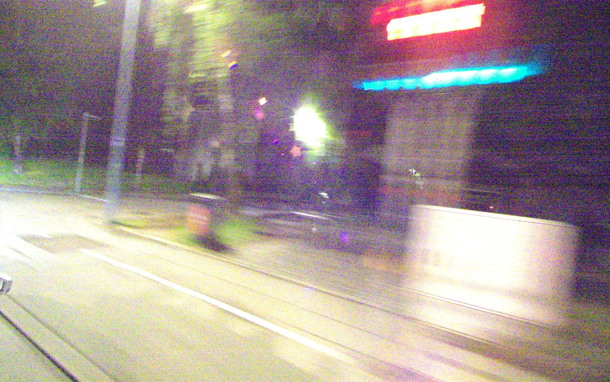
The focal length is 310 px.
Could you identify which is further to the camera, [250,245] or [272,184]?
[272,184]

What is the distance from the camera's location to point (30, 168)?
20652 mm

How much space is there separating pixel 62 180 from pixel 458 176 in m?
21.0

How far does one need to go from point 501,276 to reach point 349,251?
4.59 metres

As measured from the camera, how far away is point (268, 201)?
29.9m

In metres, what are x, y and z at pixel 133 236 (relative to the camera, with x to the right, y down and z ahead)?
(-3.87, 0.79, 7.00)

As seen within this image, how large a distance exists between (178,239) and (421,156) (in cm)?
592

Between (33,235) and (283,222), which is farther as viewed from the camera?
(283,222)

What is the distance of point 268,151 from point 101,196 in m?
47.3

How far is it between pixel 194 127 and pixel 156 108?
13.0ft

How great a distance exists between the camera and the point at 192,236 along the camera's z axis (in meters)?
6.71

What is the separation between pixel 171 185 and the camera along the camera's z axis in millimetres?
24359

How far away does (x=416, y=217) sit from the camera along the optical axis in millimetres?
2528

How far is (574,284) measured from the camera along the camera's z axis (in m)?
7.10

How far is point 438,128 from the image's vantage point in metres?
2.49

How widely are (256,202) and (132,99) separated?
39.7 ft

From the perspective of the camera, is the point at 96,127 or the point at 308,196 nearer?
the point at 96,127

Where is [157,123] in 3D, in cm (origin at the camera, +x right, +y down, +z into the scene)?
(-1380, -677, 2902)

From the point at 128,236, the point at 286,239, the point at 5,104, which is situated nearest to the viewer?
the point at 128,236

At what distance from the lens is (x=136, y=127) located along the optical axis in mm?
26871

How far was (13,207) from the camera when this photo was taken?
9814 mm

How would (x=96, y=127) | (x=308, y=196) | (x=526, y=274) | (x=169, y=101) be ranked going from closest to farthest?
(x=526, y=274) → (x=169, y=101) → (x=96, y=127) → (x=308, y=196)

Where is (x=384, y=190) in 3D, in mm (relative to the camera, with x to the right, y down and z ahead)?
(4119, -441, 16599)
